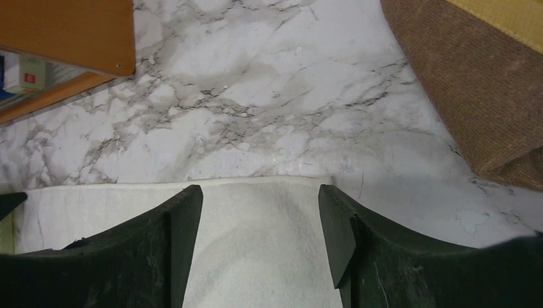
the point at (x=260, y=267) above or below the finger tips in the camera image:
below
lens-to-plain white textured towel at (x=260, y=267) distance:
247 mm
